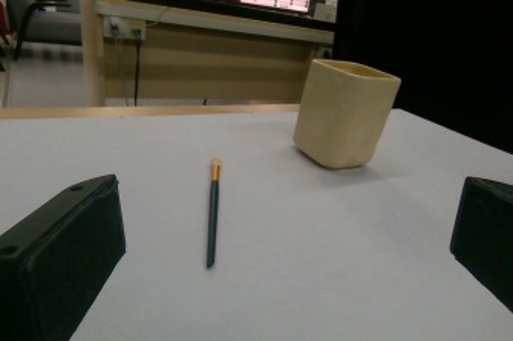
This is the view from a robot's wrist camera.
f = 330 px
Measured across, the cup at (x=351, y=89) comes to four inches.
